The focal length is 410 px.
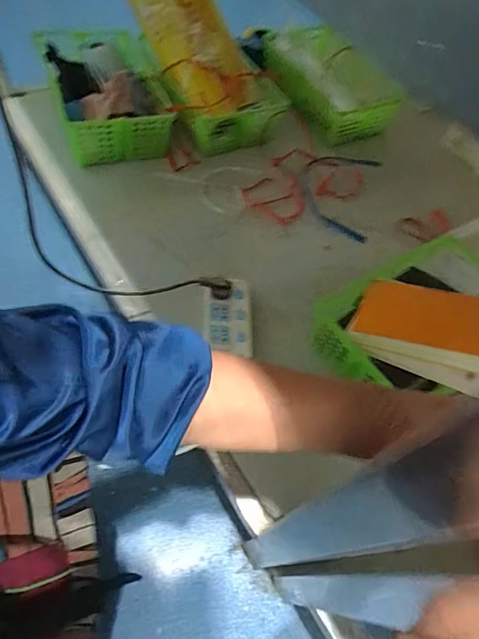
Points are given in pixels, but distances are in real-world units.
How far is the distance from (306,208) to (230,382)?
2.132 feet

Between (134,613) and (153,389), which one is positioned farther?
(134,613)

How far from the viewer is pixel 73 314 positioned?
0.302 m

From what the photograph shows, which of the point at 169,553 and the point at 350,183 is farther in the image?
the point at 350,183

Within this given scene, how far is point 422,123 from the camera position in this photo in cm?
99.2

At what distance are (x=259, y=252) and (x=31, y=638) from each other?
2.120 feet

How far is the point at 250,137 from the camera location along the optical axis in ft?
2.913

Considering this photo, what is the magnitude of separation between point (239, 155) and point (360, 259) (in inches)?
13.51

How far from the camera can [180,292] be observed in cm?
65.7

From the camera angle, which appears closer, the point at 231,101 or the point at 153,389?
the point at 153,389

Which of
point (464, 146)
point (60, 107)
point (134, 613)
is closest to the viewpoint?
point (134, 613)

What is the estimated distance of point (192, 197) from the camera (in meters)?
0.829

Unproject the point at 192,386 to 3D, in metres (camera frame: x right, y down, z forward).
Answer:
(-0.033, 0.047, 0.289)

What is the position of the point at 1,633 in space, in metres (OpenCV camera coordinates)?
(-0.205, 0.271, 0.357)

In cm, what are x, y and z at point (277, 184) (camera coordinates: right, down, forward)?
(8.2, -29.0, 89.2)

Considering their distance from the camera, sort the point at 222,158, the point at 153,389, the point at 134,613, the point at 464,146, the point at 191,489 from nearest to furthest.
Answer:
the point at 153,389 → the point at 134,613 → the point at 191,489 → the point at 222,158 → the point at 464,146

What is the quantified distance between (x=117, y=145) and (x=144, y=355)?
657 millimetres

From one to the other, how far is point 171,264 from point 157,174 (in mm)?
205

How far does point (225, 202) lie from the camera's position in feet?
2.774

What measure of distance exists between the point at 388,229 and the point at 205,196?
0.393 m

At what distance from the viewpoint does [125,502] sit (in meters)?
0.671

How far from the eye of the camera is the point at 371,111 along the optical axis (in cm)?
97.3

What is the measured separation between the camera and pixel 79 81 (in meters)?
0.840
